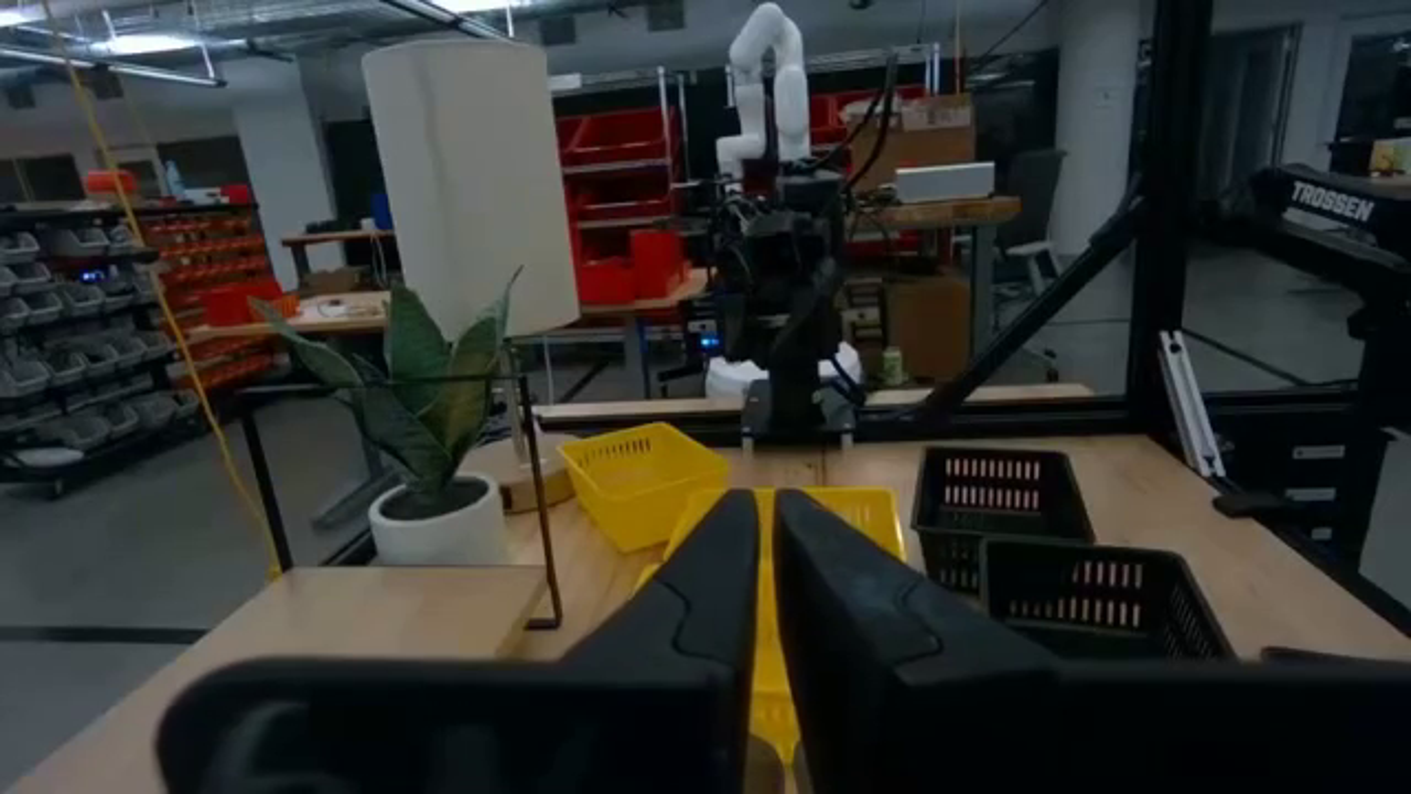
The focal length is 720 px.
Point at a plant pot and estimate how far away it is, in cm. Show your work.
Location: (448, 532)
Opposite edges: (369, 519), (503, 519)
Span in pixels = 503 - 369 = 134 px
Physical span ~ 9.6 cm
Distance from the camera = focal length * physical span / span in pixels = 720 * 9.6 / 134 = 51.6 cm
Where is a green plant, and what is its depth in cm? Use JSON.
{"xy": [419, 411], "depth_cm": 50.3}
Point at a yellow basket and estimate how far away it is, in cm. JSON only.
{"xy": [625, 462], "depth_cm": 72.5}
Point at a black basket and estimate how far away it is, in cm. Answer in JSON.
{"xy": [1105, 603], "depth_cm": 44.7}
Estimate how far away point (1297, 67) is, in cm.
406.9
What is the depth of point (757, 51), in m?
2.408
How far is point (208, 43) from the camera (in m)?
4.281
